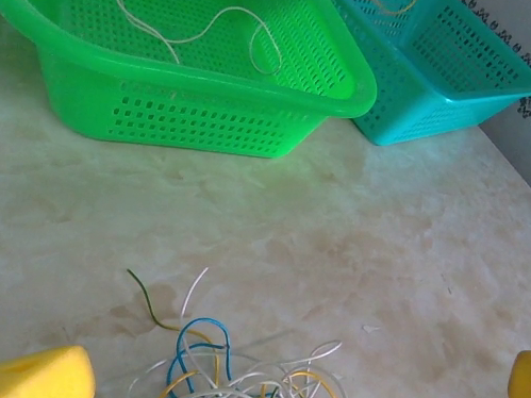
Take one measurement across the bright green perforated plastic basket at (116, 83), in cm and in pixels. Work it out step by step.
True size ≈ 24.3 cm
Edge pixels: (39, 57), (362, 57)
Apparent size = 362 − 39 = 323 px
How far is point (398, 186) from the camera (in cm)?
45.2
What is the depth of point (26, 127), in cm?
27.9
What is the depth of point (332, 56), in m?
0.37
